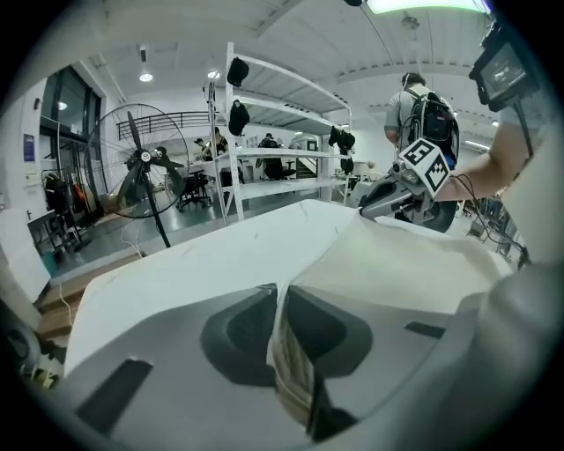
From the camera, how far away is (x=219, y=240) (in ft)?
0.845

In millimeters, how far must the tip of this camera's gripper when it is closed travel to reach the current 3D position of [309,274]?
72

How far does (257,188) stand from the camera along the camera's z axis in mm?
1333

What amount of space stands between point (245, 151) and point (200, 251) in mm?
970

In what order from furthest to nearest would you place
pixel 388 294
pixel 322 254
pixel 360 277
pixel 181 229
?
pixel 181 229, pixel 322 254, pixel 360 277, pixel 388 294

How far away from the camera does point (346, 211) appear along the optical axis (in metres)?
0.390

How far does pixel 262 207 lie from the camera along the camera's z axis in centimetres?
198.5

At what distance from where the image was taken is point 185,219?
160.7 cm

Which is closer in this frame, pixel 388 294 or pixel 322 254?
pixel 388 294

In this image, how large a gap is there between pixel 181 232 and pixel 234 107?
53.39 inches

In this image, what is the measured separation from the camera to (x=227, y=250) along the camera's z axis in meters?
0.229

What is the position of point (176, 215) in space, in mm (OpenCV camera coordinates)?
(-1655, -109, 1793)

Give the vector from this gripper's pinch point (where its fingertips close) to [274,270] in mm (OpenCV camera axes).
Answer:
(-17, 16, 72)

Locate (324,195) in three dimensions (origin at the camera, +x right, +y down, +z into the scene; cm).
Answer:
(90.3, -54.7, 266.3)

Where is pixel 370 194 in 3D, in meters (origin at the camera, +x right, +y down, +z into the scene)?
(0.192, -0.060, 0.252)

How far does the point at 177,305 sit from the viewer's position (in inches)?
4.75

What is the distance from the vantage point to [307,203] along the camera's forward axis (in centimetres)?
47.5

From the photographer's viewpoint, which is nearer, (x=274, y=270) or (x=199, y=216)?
(x=274, y=270)

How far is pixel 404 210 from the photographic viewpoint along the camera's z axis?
0.203 meters

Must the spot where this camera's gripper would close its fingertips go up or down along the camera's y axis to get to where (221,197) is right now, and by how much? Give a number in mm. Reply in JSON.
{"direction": "up", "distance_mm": 342}

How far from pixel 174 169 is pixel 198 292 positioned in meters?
1.112

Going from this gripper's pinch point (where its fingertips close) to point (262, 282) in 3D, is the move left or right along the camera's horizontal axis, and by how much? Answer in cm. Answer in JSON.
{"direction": "left", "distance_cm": 3.3}

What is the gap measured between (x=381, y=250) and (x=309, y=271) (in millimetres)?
144

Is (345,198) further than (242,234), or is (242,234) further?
(345,198)

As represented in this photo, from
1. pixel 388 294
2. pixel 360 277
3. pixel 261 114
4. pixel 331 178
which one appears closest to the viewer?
pixel 388 294

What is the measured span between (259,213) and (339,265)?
1795 mm

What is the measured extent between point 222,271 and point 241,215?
0.969 metres
